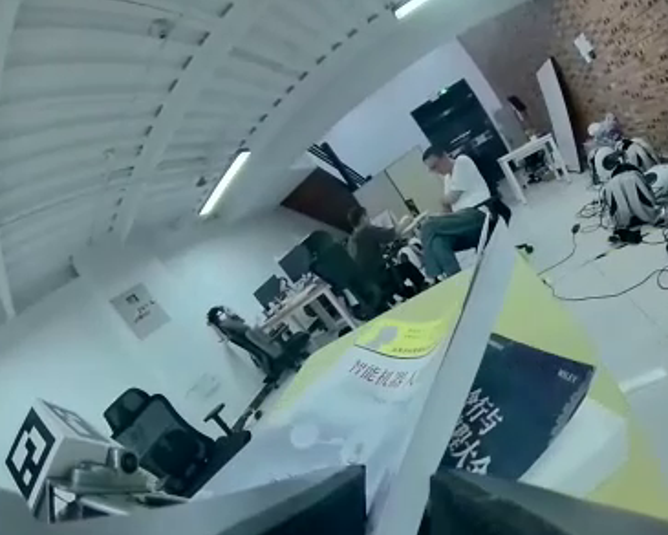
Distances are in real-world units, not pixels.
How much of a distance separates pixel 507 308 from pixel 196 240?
185.06 inches

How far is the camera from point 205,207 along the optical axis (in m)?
3.92

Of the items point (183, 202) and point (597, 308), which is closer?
point (597, 308)

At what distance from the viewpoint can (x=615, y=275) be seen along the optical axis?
1.12m

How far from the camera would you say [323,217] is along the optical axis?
5493mm

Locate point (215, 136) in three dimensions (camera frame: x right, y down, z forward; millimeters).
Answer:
(-1453, -1606, 3358)

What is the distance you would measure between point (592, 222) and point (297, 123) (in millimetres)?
3664

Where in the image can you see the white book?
(423, 403)

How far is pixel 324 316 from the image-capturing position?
161.76 inches

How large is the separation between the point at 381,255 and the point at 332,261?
1.413 ft

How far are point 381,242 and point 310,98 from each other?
8.001ft

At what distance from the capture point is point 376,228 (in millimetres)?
2353

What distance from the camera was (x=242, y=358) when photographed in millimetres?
3732

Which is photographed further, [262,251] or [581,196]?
[262,251]

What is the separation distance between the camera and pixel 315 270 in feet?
7.83

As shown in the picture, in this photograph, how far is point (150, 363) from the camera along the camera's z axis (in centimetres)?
292.7

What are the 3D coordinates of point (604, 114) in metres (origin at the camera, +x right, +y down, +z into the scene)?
(3.070, -2.127, 2.336)

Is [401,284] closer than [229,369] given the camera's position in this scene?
Yes
